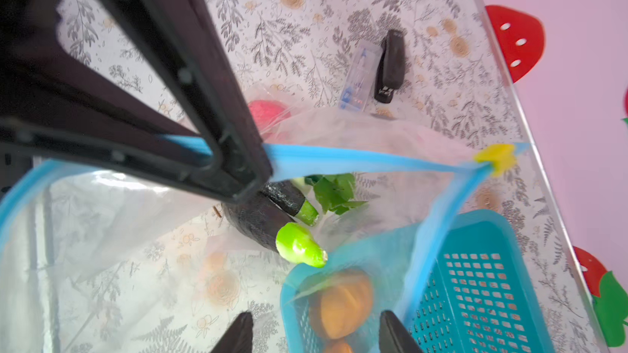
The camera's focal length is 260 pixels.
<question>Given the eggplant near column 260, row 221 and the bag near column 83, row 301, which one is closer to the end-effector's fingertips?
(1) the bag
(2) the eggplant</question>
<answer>2</answer>
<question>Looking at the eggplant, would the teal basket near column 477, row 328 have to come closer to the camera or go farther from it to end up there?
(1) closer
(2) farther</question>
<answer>1</answer>
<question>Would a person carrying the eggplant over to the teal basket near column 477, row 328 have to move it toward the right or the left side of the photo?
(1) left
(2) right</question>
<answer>2</answer>
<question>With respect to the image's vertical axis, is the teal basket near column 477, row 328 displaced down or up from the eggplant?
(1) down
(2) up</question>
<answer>1</answer>
